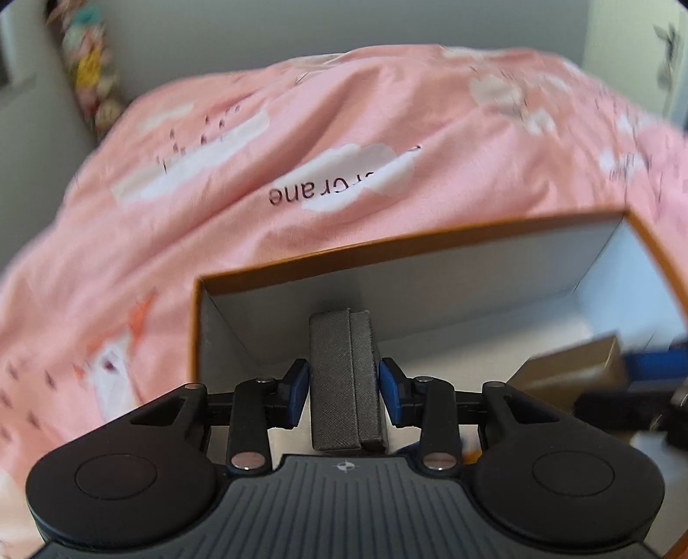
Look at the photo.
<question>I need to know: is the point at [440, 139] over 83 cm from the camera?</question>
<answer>nope</answer>
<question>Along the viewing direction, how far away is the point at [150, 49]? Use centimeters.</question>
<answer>121.7 cm, roughly.</answer>
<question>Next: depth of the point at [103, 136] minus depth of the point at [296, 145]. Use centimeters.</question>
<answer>About 100.4 cm further away.</answer>
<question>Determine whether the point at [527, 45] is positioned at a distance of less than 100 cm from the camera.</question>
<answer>nope</answer>
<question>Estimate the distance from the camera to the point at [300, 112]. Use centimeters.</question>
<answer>Roughly 35.4 cm.</answer>
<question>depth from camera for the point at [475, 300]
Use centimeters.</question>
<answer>22.6 cm, roughly.</answer>
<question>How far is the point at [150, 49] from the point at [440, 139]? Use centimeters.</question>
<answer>184.7 cm or so.</answer>
